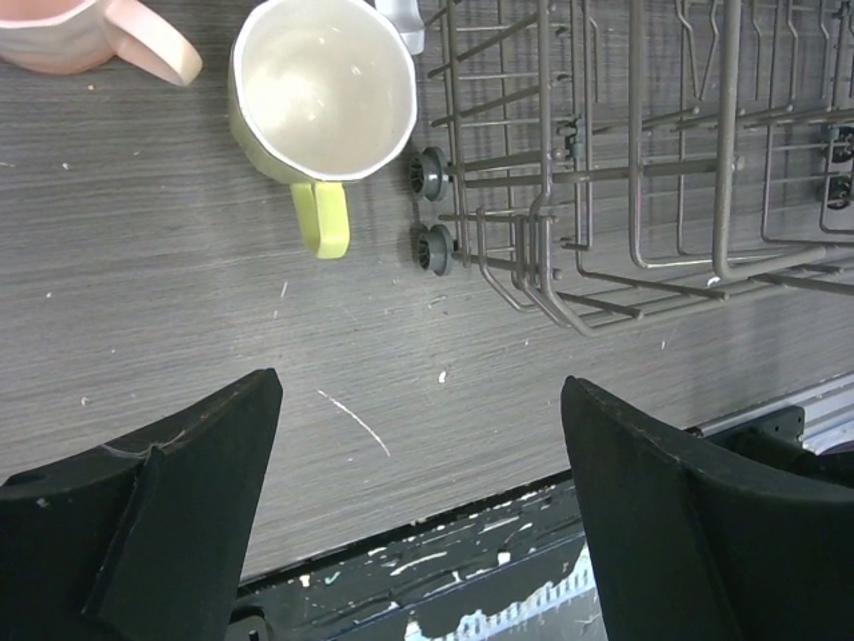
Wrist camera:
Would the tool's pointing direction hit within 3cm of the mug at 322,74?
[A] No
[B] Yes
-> [A] No
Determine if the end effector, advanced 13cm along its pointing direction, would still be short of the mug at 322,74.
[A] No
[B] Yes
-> [B] Yes
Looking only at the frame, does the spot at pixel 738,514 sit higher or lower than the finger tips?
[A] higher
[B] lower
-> [B] lower
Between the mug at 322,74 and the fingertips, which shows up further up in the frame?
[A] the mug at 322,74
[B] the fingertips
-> [A] the mug at 322,74
